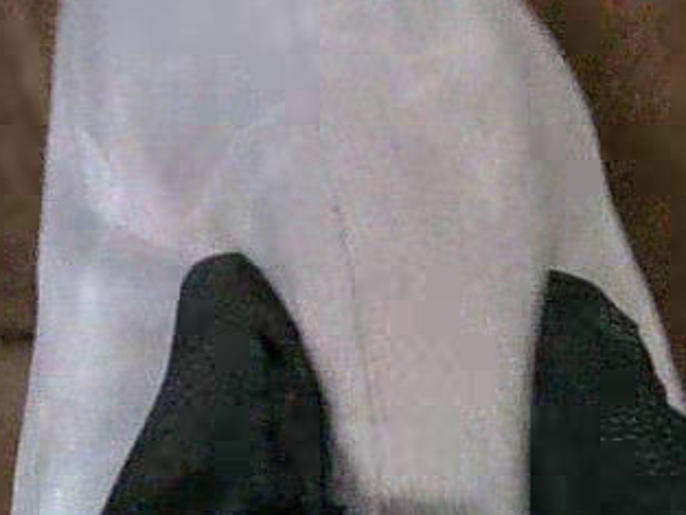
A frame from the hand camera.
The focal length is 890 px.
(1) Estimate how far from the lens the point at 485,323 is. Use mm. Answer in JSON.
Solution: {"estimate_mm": 70}
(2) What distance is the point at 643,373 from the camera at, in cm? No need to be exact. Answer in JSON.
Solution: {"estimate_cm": 7}
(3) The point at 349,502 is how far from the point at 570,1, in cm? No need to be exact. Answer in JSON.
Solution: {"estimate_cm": 26}
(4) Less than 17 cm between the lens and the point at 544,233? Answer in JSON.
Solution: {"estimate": true}
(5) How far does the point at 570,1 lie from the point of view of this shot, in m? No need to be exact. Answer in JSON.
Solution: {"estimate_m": 0.29}
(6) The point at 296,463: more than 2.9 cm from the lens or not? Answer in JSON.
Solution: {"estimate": true}
